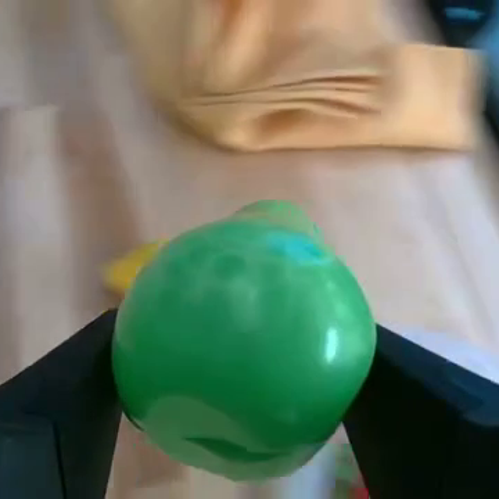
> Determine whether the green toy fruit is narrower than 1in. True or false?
false
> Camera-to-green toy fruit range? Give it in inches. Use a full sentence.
From where the picture was taken, the green toy fruit is about 2.8in away.
